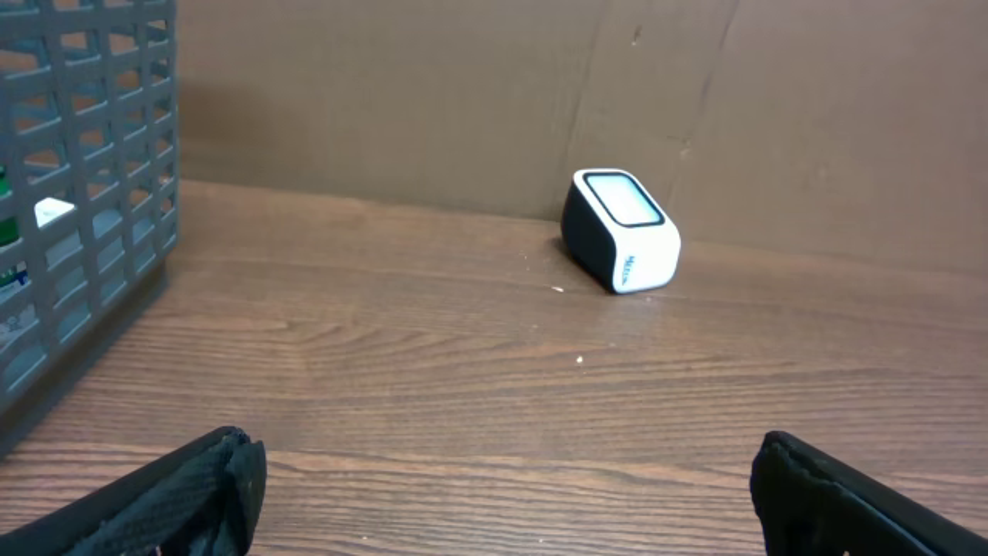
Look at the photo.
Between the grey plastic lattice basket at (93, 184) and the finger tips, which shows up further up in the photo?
the grey plastic lattice basket at (93, 184)
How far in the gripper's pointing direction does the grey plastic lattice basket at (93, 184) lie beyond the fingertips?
7.9 in
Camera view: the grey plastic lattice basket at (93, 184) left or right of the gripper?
left
